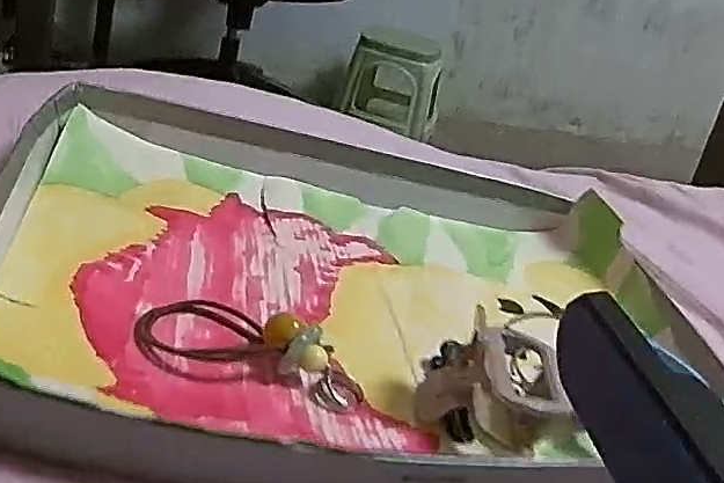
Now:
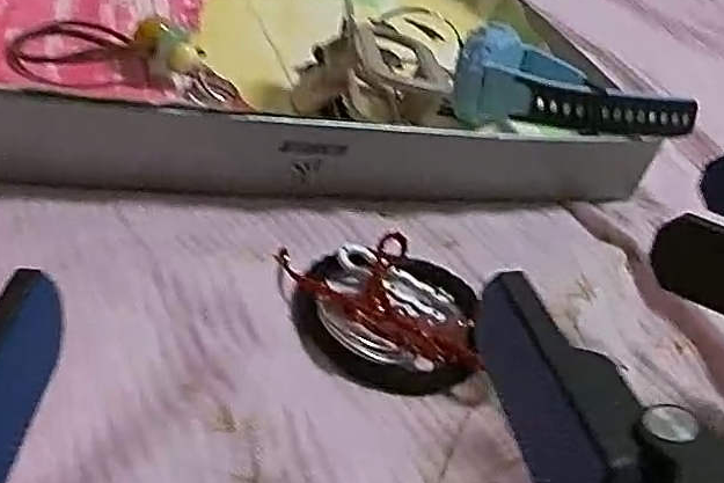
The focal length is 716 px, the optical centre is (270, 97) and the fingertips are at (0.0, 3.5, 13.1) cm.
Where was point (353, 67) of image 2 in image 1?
[480, 382]
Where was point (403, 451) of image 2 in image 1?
out of view
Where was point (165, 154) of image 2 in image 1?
[287, 480]
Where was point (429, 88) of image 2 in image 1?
[551, 410]
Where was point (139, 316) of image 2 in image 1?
out of view
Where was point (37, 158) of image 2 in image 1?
[159, 469]
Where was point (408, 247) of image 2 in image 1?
out of view
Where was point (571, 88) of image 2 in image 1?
[691, 406]
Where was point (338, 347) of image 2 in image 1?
out of view
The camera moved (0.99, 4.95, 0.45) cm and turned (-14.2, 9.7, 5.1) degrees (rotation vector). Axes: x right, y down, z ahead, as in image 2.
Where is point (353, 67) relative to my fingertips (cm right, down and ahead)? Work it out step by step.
In image 1: (480, 382)
Lens distortion: too large to triangulate
Estimated depth ~ 28.5 cm
Right of the camera = (x - centre x) * depth / focal length = (353 - 270) * 28.5 / 716 = 3.3 cm
Down from the camera = (y - centre y) * depth / focal length = (67 - 97) * 28.5 / 716 = -1.2 cm
From the fingertips = (right, down, depth) - fingertips = (3.3, -1.2, 28.5) - (0.0, 3.5, 13.1) = (3.3, -4.7, 15.4) cm
Between the fingers? no
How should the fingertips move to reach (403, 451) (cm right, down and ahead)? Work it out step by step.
In image 1: out of view, so can't triangulate
Estimated depth ~ 15.2 cm
Right of the camera ~ 3.1 cm
Down from the camera ~ 8.3 cm
From the fingertips = (right, down, depth) - fingertips = (3.1, 8.3, 15.2) - (0.0, 3.5, 13.1) = (3.1, 4.8, 2.1) cm
Between the fingers? no
